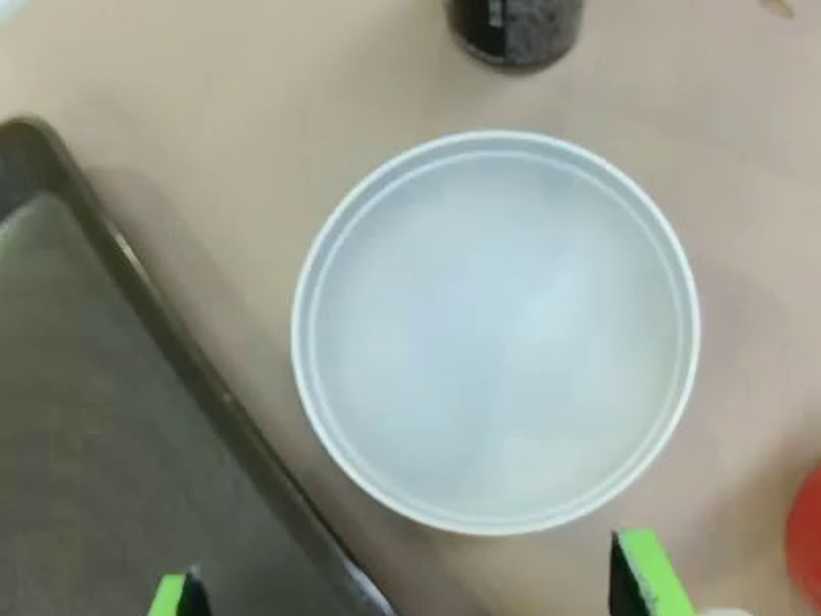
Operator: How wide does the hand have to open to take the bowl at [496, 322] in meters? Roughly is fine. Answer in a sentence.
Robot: That'd be about 0.11 metres.
